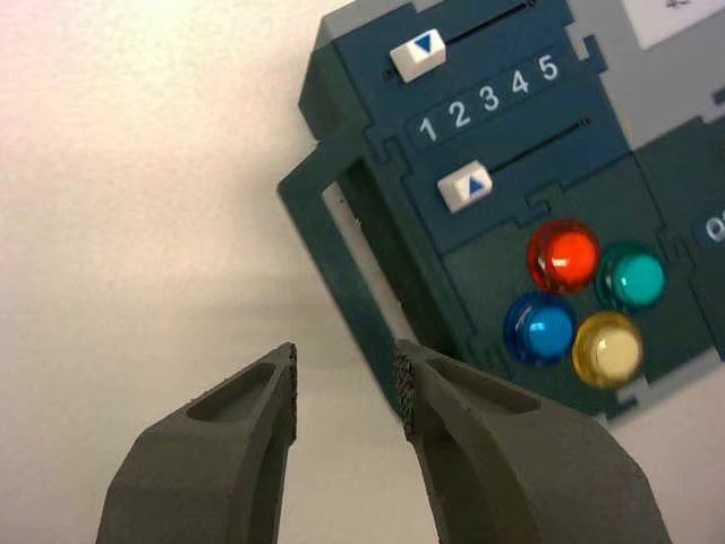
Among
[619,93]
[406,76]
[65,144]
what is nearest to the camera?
[406,76]

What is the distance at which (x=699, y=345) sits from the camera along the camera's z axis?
240mm

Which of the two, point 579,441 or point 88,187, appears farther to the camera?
point 88,187

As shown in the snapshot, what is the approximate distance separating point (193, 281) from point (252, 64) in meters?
0.128

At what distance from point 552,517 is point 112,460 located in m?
0.273

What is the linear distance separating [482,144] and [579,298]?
3.20 inches

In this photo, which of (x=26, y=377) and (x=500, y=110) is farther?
(x=26, y=377)

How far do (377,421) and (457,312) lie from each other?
0.116m

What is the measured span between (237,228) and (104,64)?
0.379 ft

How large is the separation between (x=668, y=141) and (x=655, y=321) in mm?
81

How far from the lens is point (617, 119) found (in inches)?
8.89

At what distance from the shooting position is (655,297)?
0.225 metres

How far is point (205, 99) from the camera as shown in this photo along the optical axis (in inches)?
10.60

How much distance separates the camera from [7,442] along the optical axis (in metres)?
0.257

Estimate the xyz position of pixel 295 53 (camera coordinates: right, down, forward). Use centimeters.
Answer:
(-3.9, -12.5, 27.8)

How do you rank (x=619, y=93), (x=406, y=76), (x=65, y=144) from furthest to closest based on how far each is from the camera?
(x=65, y=144), (x=619, y=93), (x=406, y=76)

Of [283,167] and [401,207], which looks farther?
[283,167]

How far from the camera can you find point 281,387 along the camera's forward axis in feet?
0.347

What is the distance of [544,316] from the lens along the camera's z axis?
215 mm

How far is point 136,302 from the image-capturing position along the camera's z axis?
0.268 meters

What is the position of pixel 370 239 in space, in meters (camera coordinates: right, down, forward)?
(0.004, -0.017, 0.260)

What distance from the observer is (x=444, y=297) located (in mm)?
215

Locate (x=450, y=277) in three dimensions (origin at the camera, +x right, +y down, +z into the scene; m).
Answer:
(0.037, 0.002, 0.215)
